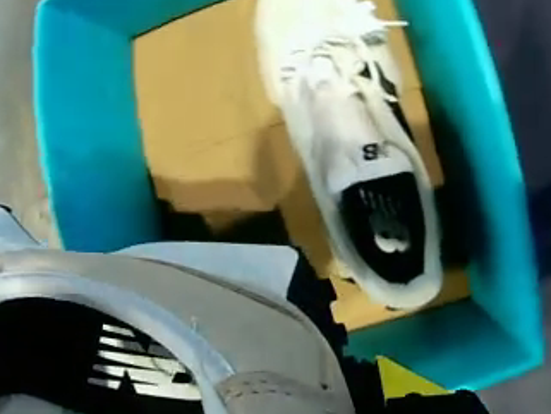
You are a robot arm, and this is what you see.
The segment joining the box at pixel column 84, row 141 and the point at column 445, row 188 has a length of 12.5 inches.
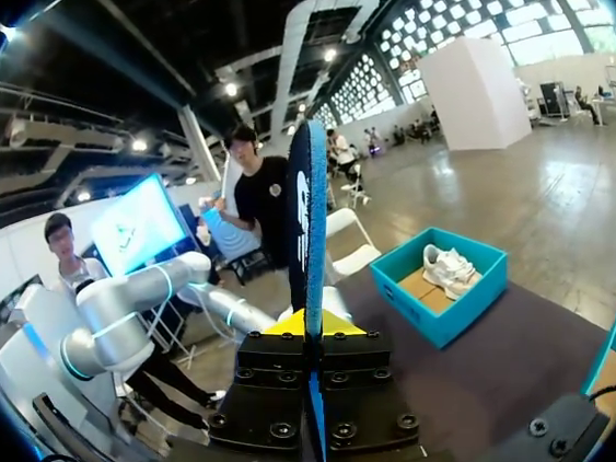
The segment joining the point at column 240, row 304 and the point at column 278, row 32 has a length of 252.8 inches.
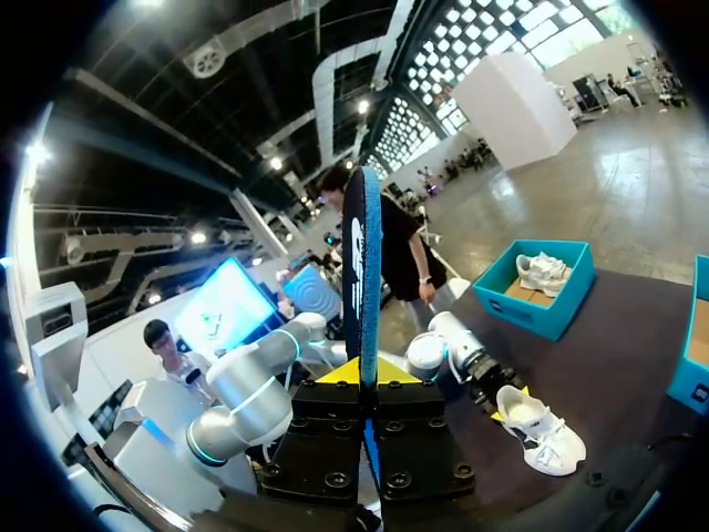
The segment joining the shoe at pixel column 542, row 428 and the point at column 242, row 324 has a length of 87.2 inches.
